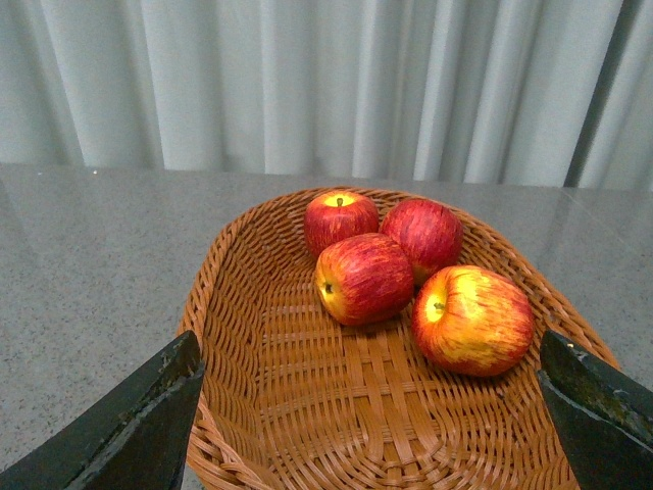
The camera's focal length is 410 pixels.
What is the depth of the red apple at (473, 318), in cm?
25.1
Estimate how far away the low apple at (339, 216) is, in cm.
36.1
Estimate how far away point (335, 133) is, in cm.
64.3
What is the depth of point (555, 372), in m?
0.09
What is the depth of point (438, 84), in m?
0.57
